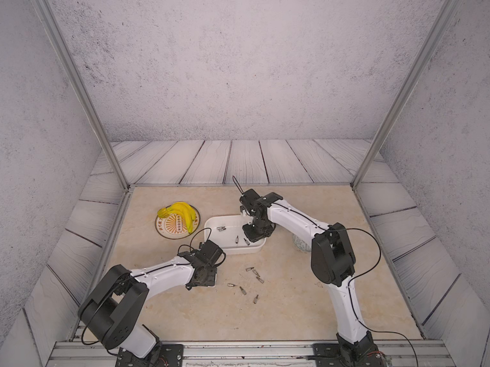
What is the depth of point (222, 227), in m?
1.052
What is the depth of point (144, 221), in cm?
109.4
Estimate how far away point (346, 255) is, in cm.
59.1
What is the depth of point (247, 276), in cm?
92.2
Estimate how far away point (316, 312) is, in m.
0.834
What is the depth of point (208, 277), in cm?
80.0
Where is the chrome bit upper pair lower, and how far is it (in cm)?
(261, 280), 90.3 cm
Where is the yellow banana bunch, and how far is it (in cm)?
(188, 214), 103.3 cm
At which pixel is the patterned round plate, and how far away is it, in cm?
(173, 226), 106.4 cm
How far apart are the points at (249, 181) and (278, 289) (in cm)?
57.3
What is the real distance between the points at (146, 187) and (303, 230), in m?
0.889
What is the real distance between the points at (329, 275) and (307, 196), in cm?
68.4
